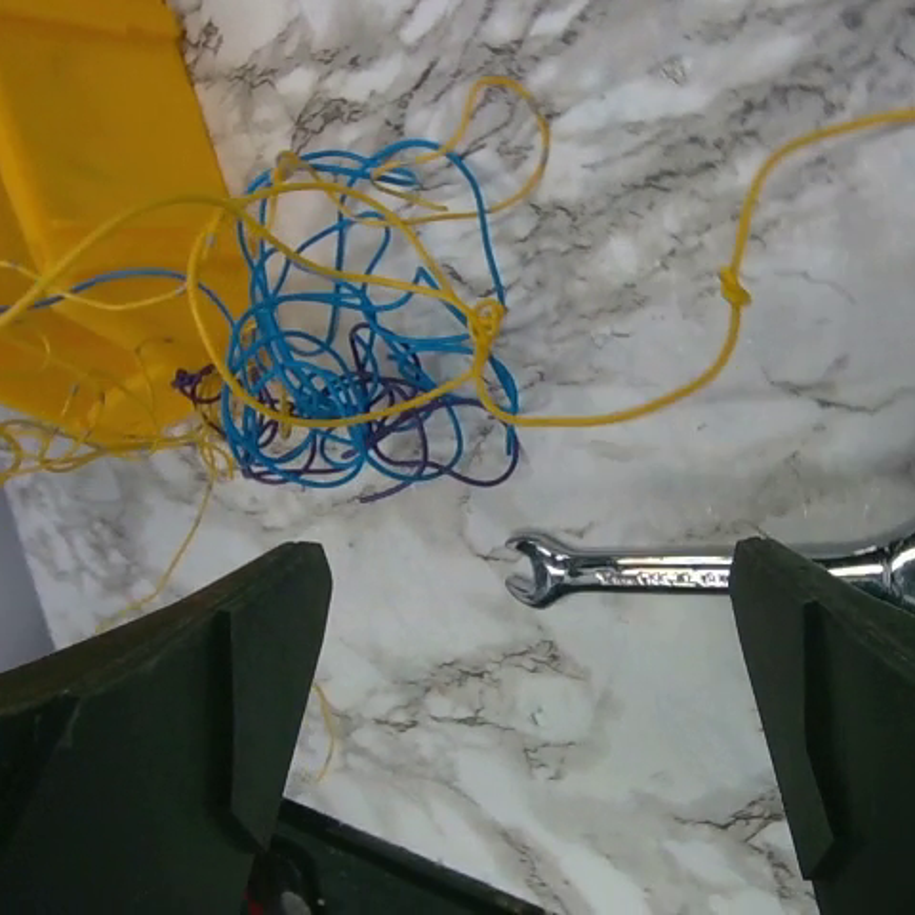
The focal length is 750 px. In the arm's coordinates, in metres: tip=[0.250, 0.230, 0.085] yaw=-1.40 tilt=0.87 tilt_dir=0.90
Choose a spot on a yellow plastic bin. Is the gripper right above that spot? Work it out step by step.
Yellow plastic bin: pixel (77, 86)
Going straight down, the gripper lands at: (697, 480)
Error right in the picture ≈ -0.214 m
Error up in the picture ≈ 0.120 m
Picture right, in the arm's axes = (cos(yaw), sin(yaw)) = (cos(-1.40), sin(-1.40)) = (0.170, -0.985)
Picture up, in the arm's axes = (-sin(yaw), cos(yaw)) = (0.985, 0.170)
Move = error right * picture right + error up * picture up = -0.214 * (0.170, -0.985) + 0.120 * (0.985, 0.170) = (0.082, 0.231) m
Goal = tip + move = (0.250, 0.230) + (0.082, 0.231) = (0.332, 0.461) m
Length of the move = sqrt(0.082^2 + 0.231^2) = 0.245 m
Lined up (within 0.02 m)? 0.245 >= 0.02, so no
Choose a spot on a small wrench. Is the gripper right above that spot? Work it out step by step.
Small wrench: pixel (902, 567)
Going straight down, the gripper lands at: (697, 480)
Error right in the picture ≈ 0.054 m
Error up in the picture ≈ -0.010 m
Picture right, in the arm's axes = (cos(yaw), sin(yaw)) = (cos(-1.40), sin(-1.40)) = (0.170, -0.985)
Picture up, in the arm's axes = (-sin(yaw), cos(yaw)) = (0.985, 0.170)
Move = error right * picture right + error up * picture up = 0.054 * (0.170, -0.985) + (-0.010) * (0.985, 0.170) = (-0.001, -0.055) m
Goal = tip + move = (0.250, 0.230) + (-0.001, -0.055) = (0.249, 0.175) m
Length of the move = sqrt((-0.001)^2 + (-0.055)^2) = 0.055 m
Lined up (within 0.02 m)? 0.055 >= 0.02, so no
